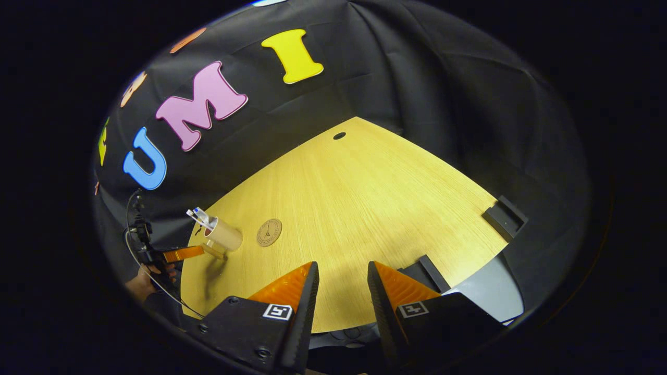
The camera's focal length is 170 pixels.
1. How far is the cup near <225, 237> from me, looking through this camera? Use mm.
About 371 millimeters
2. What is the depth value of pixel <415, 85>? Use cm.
About 48.6 centimeters
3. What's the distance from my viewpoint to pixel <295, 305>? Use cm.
About 7.4 centimeters
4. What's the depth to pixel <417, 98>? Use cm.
About 52.8 centimeters
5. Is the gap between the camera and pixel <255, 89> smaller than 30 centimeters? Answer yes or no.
No
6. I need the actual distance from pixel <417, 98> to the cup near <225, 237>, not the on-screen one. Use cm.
About 89.0 centimeters
